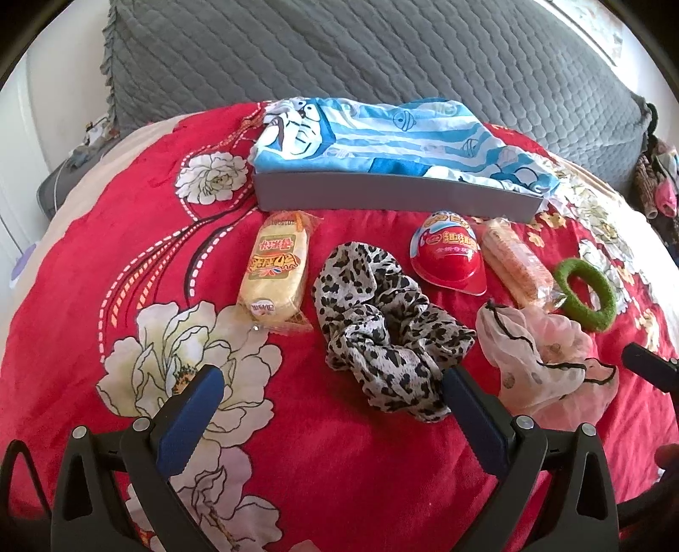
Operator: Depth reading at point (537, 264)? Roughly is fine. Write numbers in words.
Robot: one hundred sixty millimetres
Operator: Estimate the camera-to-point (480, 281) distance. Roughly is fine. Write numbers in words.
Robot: one hundred fifty-six millimetres
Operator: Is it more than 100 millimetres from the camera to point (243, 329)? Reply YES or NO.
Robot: YES
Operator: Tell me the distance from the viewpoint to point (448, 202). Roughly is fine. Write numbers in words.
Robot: two hundred nineteen millimetres
